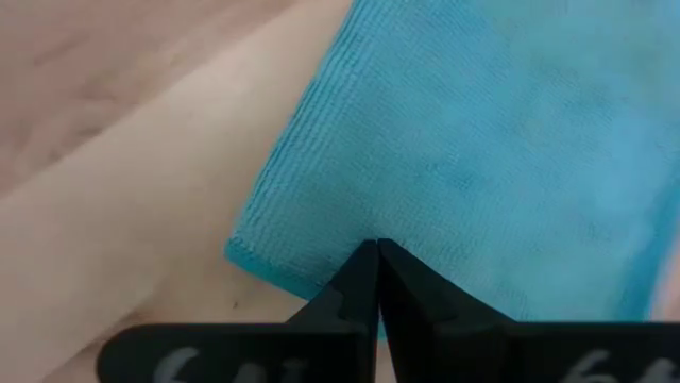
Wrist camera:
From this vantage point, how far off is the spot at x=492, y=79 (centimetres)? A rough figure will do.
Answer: 11 cm
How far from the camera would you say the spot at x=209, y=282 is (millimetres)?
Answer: 100 mm
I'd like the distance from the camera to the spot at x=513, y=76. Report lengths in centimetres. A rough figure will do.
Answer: 12 cm
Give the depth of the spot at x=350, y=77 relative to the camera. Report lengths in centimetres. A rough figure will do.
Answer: 10 cm
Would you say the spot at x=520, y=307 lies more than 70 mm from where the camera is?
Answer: yes
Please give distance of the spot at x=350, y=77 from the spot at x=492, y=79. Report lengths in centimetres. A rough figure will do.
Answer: 5 cm
